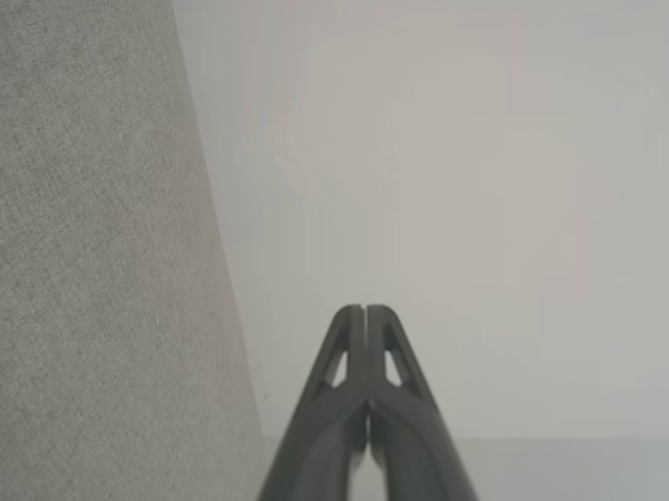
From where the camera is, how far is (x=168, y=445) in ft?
0.984

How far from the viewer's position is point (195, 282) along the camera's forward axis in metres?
0.350

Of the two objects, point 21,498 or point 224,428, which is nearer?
point 21,498

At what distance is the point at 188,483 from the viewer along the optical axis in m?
0.325

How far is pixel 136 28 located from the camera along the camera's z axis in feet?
0.939

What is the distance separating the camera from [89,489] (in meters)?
0.230

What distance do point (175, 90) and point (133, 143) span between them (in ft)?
0.266

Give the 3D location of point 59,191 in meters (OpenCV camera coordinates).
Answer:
(-0.114, -0.025, 0.215)

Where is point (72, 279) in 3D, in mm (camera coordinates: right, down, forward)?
(-111, 12, 221)

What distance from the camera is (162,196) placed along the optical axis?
30.9 cm

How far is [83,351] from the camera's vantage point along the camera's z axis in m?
0.227

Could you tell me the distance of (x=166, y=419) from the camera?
0.987 feet

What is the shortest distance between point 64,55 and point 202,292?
186 mm

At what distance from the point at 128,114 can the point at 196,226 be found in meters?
0.104

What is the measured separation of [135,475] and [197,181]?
7.63 inches

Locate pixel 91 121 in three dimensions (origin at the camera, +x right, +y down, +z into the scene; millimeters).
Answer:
(-112, -60, 238)

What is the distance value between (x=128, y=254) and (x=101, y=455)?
0.097 metres

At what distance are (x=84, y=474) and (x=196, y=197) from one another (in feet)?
0.633

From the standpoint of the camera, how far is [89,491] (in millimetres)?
230
